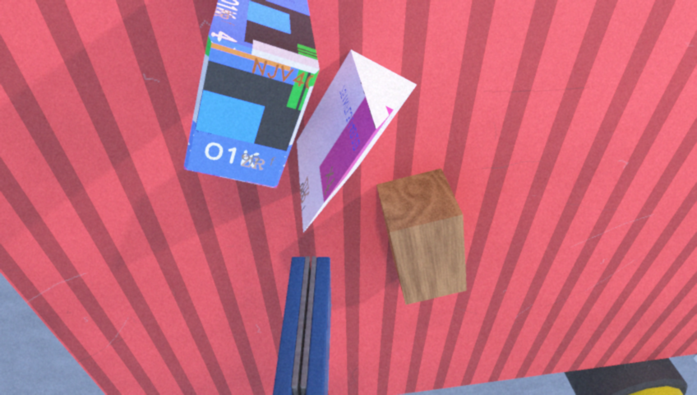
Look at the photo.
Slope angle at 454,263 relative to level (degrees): 0
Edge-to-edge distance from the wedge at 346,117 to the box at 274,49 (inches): 1
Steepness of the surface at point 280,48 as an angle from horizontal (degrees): 90
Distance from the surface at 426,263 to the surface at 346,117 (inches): 3
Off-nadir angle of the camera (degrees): 42
